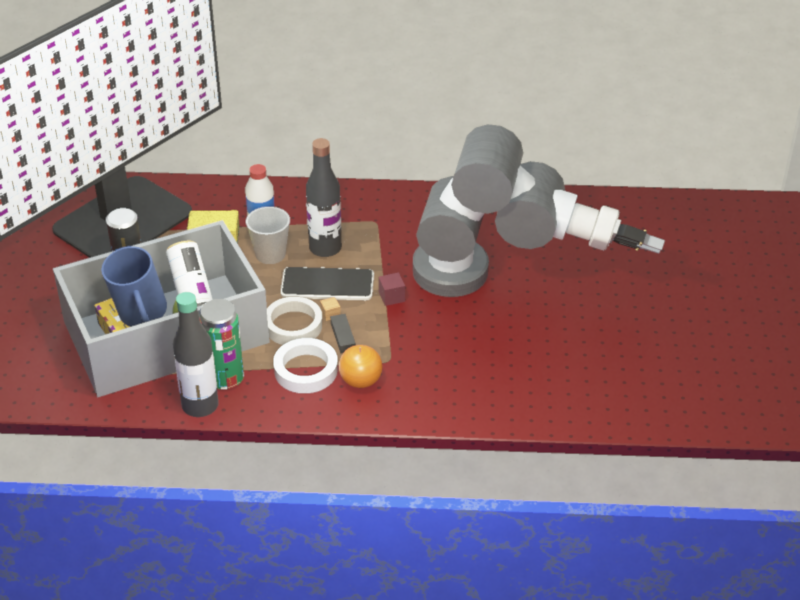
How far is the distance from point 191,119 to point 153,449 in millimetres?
991

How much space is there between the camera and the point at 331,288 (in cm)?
255.2

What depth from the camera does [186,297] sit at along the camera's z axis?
2.203m

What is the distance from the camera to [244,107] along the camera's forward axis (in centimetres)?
443.5

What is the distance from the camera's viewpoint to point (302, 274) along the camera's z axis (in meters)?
2.579

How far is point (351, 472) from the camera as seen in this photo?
3.351 meters

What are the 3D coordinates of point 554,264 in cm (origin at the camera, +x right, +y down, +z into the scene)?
(27.8, -6.4, 261.5)

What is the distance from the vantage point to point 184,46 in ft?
8.560

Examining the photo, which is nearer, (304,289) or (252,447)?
(304,289)

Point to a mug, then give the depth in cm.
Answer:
[134,286], 232.9 cm

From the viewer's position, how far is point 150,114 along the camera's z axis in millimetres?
2621

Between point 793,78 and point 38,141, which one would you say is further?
point 793,78

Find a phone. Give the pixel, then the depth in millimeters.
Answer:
(327, 283), 2561 millimeters

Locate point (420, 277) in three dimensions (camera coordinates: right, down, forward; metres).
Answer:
(0.036, -0.039, 2.550)

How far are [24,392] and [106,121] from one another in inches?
19.77

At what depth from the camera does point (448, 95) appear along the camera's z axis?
4.485 metres

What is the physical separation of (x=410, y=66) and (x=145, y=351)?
2.441 meters

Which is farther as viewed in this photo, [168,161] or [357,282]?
[168,161]

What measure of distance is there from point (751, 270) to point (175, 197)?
3.509ft
